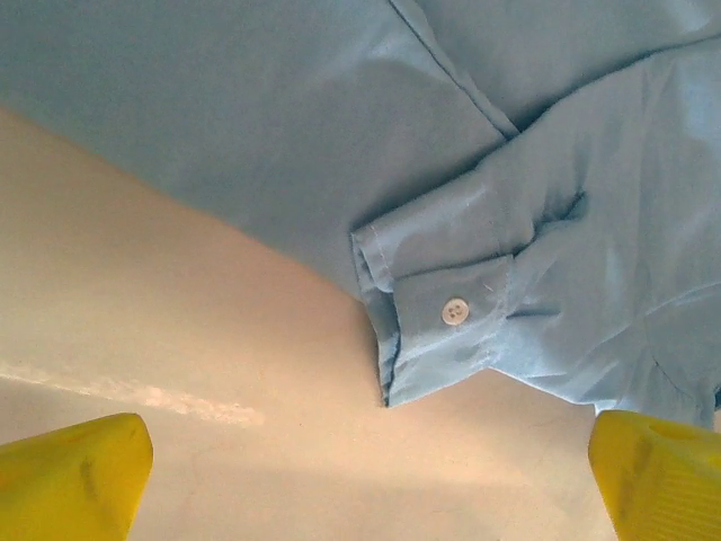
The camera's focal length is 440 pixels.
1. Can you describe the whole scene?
A light blue garment is spread over the top and right of the view, with a sleeve ending in a cuff near the middle. It rests on a smooth beige surface that has a shiny streak of reflected light at the left. Yellow gripper fingers poke in from the bottom left and bottom right corners.
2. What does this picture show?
A blue shirt with a buttoned cuff lies on a pale surface, with two yellow gripper fingers at the lower corners.
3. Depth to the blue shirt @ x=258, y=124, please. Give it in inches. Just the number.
5.4
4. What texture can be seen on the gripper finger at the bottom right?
Fine parallel ridges
